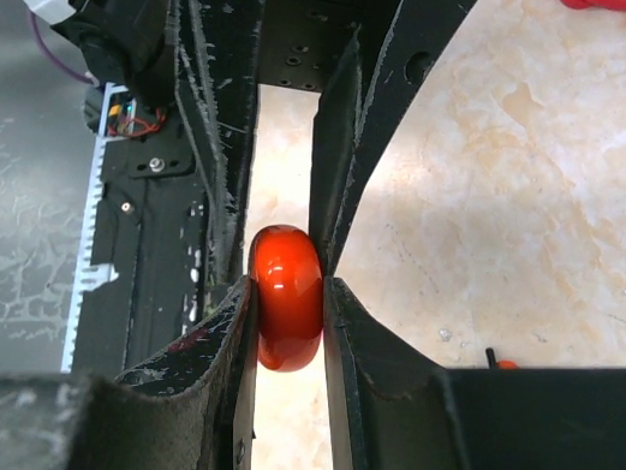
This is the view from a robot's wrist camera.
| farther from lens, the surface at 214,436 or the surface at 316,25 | The surface at 316,25 |
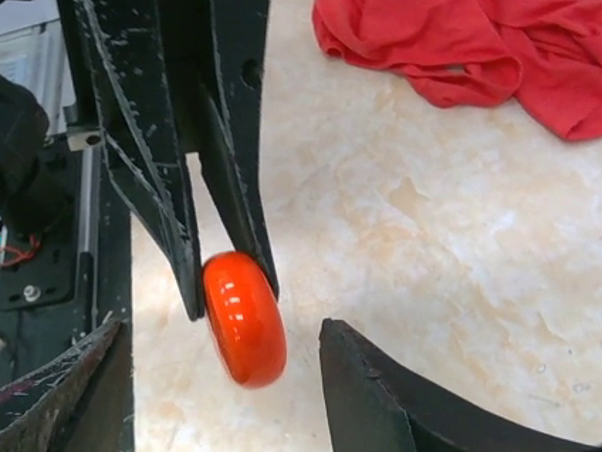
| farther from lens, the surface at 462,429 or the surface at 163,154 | The surface at 163,154 |
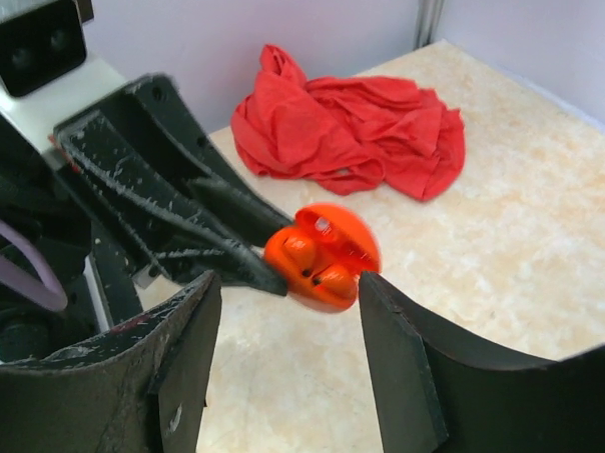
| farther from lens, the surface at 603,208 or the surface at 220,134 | The surface at 220,134 |
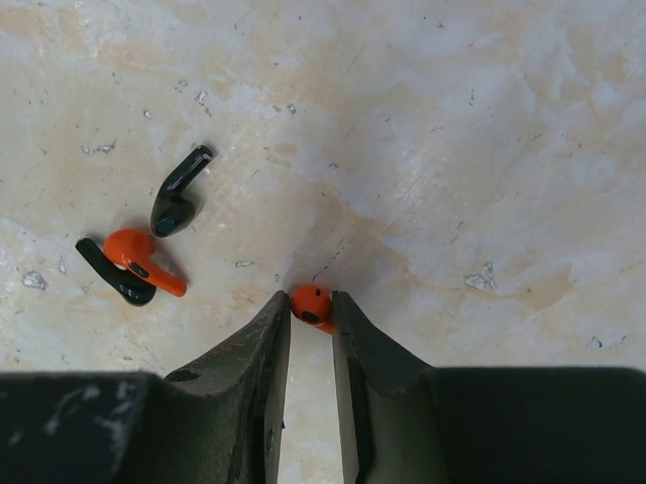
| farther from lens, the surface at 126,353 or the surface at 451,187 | The surface at 126,353 |
